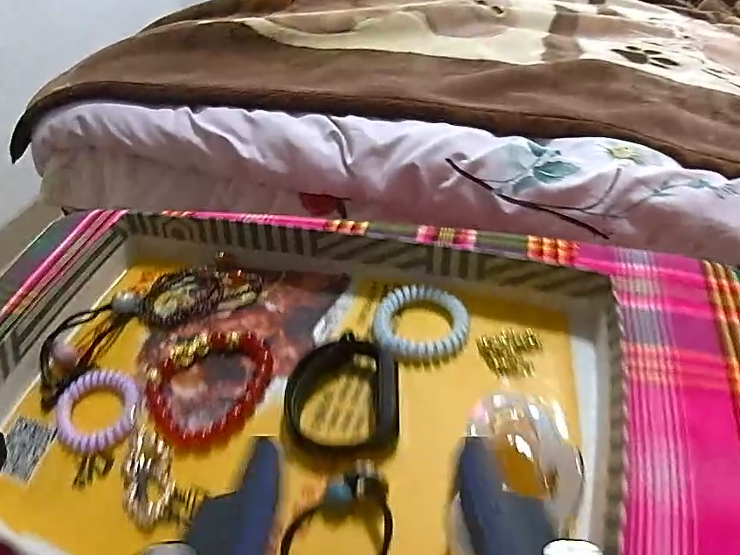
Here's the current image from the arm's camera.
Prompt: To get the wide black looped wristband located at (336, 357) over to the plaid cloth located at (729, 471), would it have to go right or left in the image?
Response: right

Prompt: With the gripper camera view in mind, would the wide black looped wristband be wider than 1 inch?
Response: yes

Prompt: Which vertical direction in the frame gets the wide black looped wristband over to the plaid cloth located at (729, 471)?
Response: down

